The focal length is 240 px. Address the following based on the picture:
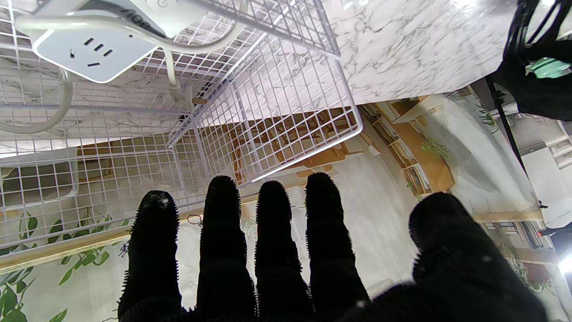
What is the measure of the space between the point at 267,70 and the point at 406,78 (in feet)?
1.318

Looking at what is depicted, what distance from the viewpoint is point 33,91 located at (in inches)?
10.37

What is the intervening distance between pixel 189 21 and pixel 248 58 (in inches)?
6.87

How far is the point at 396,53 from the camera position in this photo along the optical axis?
1.457 feet

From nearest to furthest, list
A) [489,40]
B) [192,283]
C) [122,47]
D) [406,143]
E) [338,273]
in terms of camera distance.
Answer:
[338,273]
[122,47]
[489,40]
[192,283]
[406,143]

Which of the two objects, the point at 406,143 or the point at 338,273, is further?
the point at 406,143

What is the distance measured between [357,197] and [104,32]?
810 mm

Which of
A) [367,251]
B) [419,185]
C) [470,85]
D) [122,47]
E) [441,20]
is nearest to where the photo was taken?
[122,47]

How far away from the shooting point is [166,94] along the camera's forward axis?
1.161ft

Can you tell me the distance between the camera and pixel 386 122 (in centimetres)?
110.4

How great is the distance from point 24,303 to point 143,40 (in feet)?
2.292

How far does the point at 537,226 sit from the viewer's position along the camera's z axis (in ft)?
3.643

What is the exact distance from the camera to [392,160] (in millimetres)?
980

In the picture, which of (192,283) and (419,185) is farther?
(419,185)

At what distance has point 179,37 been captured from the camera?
25.6 centimetres

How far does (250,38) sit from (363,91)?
0.384m

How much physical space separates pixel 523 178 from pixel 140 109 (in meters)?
1.532

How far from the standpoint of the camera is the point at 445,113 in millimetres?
1203

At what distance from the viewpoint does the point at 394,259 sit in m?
0.780

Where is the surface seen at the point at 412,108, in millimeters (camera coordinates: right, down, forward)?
(662, -273, 1217)

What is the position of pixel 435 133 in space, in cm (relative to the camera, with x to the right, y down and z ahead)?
(75.5, -14.3, 117.7)

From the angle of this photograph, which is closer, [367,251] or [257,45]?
[257,45]

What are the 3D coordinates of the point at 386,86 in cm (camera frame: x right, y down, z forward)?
(26.5, -19.2, 60.3)
